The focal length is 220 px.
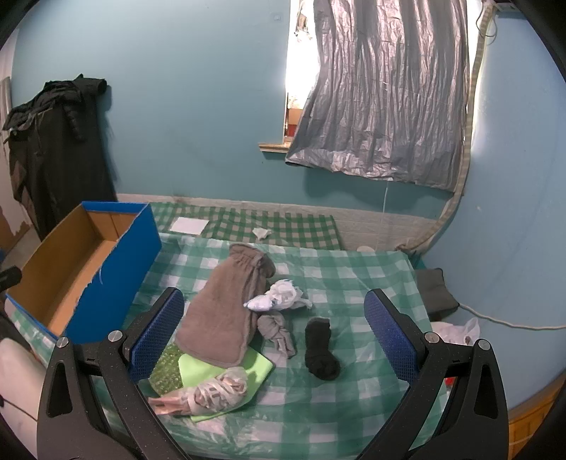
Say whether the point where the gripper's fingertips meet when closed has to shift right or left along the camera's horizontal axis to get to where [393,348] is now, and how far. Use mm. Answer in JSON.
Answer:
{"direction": "right", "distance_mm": 49}

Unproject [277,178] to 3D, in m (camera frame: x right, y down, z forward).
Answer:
(0.019, -0.254, 1.072)

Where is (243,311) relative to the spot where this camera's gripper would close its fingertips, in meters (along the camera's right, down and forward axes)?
(-0.044, 0.081, 0.166)

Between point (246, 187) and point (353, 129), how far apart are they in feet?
1.981

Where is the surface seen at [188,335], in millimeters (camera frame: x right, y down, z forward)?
(-115, 143, 254)

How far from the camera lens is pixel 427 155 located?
0.839 meters

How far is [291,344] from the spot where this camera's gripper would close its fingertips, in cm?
19.6

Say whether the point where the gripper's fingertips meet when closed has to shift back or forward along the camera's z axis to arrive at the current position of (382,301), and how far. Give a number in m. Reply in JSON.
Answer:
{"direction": "back", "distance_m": 0.039}

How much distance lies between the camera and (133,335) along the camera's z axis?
0.209 ft

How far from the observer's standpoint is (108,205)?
0.375 metres

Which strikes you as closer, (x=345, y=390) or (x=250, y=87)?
(x=345, y=390)

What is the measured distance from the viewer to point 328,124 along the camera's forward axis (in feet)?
2.809

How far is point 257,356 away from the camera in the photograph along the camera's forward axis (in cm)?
26.4

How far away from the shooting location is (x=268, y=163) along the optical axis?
1.030 m

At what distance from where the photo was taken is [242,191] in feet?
3.730

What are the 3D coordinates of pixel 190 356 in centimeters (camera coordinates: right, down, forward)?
(-11.2, 17.1, 24.1)

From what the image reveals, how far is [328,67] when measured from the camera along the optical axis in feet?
2.297

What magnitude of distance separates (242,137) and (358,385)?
1.012 metres

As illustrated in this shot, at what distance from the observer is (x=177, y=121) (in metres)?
0.921

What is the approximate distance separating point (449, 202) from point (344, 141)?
29.97 inches

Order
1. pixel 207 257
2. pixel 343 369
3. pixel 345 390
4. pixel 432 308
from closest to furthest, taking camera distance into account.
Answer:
1. pixel 345 390
2. pixel 343 369
3. pixel 207 257
4. pixel 432 308

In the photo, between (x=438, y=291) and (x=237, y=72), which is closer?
(x=237, y=72)

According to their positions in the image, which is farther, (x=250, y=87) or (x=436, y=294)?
(x=436, y=294)

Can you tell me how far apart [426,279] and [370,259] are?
2.899 ft

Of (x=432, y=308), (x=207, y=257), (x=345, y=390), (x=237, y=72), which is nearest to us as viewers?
(x=345, y=390)

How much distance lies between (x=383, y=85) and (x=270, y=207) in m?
0.841

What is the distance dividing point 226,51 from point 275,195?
0.774 metres
